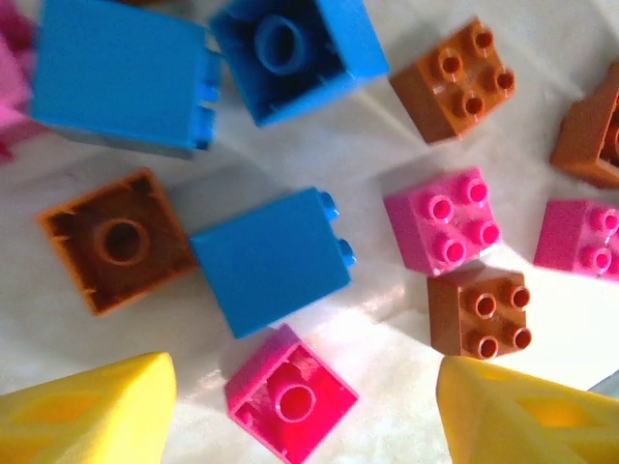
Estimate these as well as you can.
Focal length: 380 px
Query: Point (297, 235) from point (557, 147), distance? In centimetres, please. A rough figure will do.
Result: Approximately 14 centimetres
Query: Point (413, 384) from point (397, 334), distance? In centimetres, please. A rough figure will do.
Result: Approximately 2 centimetres
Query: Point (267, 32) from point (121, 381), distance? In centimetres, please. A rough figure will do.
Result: Approximately 9 centimetres
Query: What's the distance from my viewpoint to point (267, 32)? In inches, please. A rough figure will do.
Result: Approximately 4 inches
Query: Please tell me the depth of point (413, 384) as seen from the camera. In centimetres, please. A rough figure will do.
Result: Approximately 16 centimetres
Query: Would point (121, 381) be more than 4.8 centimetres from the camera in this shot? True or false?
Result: True
